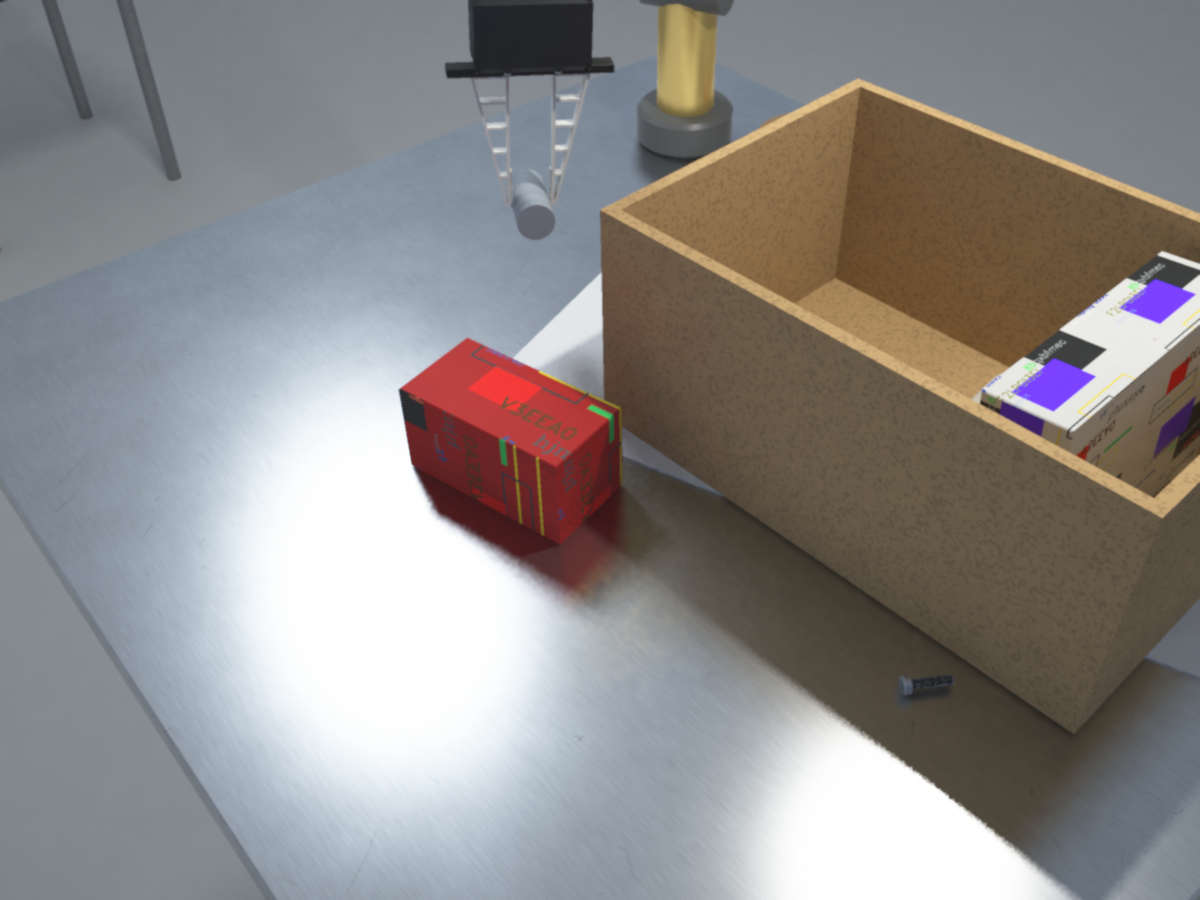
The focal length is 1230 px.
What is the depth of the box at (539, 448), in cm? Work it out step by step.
True span ≈ 15.5 cm
Edge pixels: (410, 380), (615, 489)
Span in pixels = √((615 - 410)² + (489 - 380)²) = 232 px
Depth = focal length · true span / span in pixels = 1230 · 15.5 / 232 = 82.2 cm
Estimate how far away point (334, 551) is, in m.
0.797
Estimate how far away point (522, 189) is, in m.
0.881
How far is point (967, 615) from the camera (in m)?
0.700
